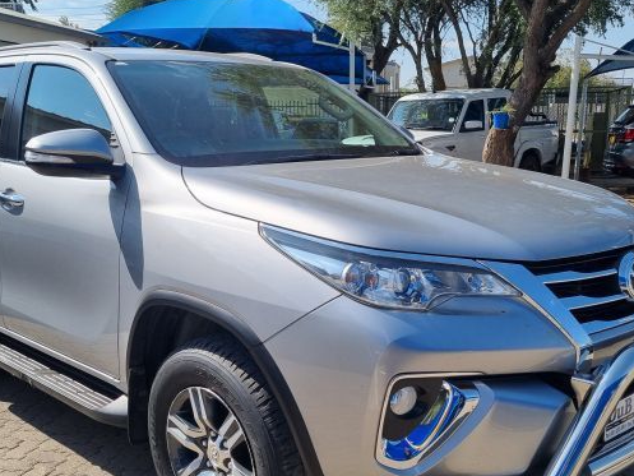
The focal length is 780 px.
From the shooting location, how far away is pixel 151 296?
2859 millimetres

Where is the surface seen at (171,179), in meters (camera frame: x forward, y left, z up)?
(2.94, 0.55, 0.22)

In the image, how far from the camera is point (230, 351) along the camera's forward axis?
8.69 feet

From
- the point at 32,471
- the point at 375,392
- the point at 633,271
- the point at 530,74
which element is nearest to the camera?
the point at 375,392

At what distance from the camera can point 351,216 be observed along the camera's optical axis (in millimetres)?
2515

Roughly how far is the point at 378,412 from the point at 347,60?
16985 mm

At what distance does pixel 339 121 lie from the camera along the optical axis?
4006 mm

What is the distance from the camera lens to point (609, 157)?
15.5 meters

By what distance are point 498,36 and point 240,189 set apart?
19592 mm

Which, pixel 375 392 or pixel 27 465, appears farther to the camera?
pixel 27 465

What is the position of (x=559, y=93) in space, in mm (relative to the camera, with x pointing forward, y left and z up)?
(21308, -6490, 3842)

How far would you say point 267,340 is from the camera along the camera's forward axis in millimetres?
2456

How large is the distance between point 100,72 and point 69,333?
1.15 meters

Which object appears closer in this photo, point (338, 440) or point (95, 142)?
point (338, 440)

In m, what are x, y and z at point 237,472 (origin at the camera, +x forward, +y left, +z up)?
(2.71, 0.28, -0.83)

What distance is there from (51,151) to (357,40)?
15432mm

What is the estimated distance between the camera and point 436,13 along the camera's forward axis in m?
20.8

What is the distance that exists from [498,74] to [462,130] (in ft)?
46.0

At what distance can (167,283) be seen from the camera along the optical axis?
2799mm

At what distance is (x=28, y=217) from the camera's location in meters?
3.54

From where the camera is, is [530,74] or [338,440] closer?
[338,440]

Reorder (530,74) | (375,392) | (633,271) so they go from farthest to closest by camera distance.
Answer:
(530,74)
(633,271)
(375,392)

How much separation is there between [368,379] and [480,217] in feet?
2.42
